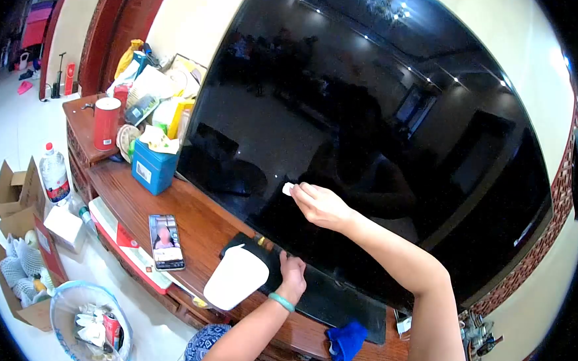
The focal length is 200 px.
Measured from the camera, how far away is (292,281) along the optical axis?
0.418 metres

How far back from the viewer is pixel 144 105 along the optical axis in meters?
0.556

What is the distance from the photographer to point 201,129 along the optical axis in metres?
1.362

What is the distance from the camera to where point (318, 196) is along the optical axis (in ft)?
1.244

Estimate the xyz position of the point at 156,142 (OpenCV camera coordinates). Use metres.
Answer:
(-0.344, -0.098, 0.443)

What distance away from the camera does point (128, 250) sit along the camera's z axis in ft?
1.310

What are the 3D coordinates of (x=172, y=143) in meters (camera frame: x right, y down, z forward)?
(-0.312, -0.099, 0.477)

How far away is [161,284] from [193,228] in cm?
18.6

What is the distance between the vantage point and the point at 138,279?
48.1 centimetres

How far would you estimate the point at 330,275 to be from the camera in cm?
56.2

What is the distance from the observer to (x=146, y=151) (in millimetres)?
436

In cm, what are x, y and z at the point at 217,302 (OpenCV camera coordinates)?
(-15.2, 27.0, 36.8)

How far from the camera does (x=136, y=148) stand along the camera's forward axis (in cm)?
43.9
